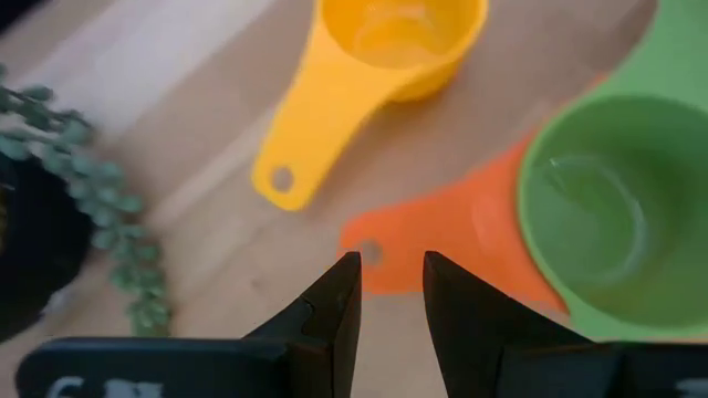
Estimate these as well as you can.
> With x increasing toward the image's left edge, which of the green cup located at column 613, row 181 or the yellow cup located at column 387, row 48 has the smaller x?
the green cup
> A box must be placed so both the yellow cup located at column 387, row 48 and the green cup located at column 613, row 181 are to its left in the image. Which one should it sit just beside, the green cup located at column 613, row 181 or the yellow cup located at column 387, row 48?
the green cup
